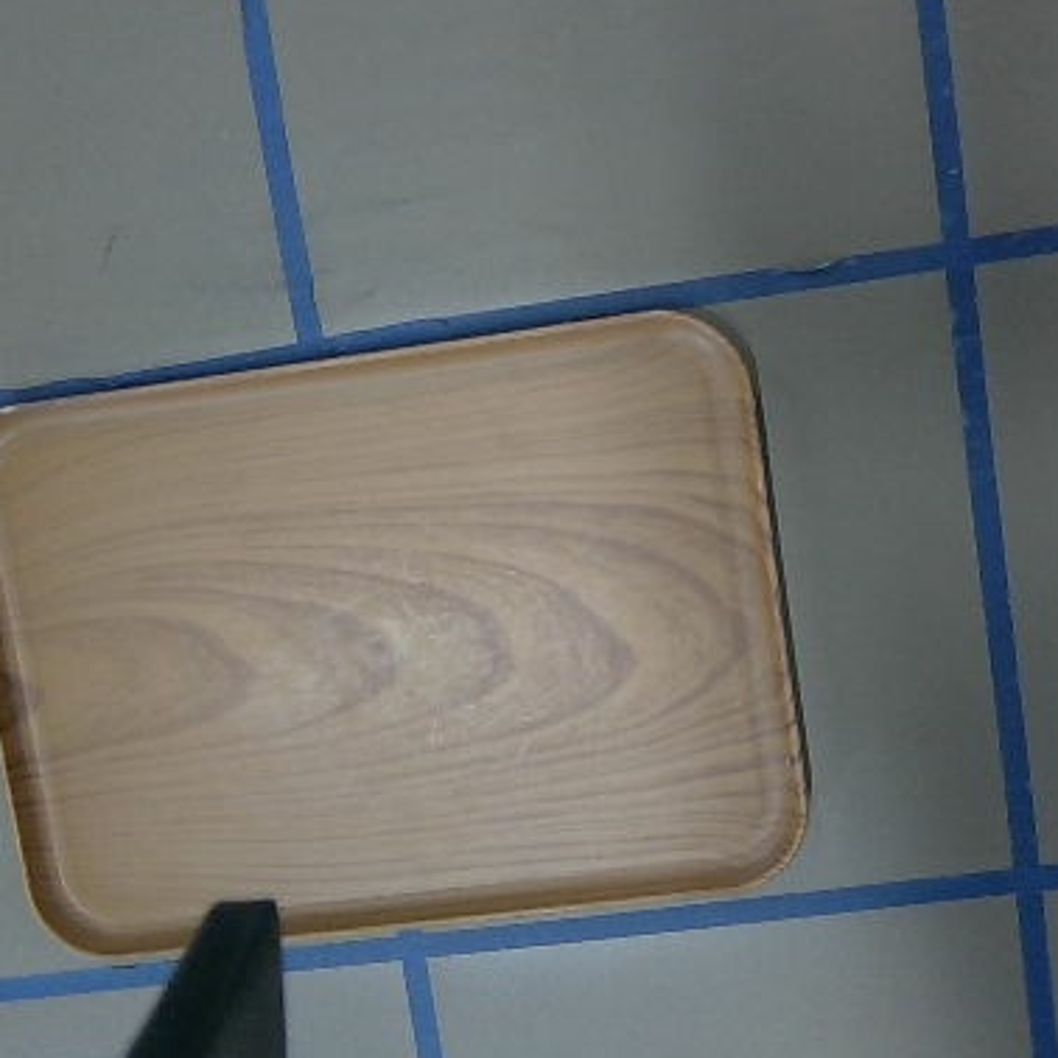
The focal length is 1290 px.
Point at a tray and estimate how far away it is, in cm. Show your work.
Location: (396, 639)
Edges: (342, 360), (422, 923)
Span in pixels = sqrt((422 - 342)^2 + (923 - 360)^2) = 569 px
Physical span: about 22.5 cm
Distance = focal length * physical span / span in pixels = 1290 * 22.5 / 569 = 51.0 cm
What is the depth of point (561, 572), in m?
0.493
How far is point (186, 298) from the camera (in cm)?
49.3
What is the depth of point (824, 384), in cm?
48.0
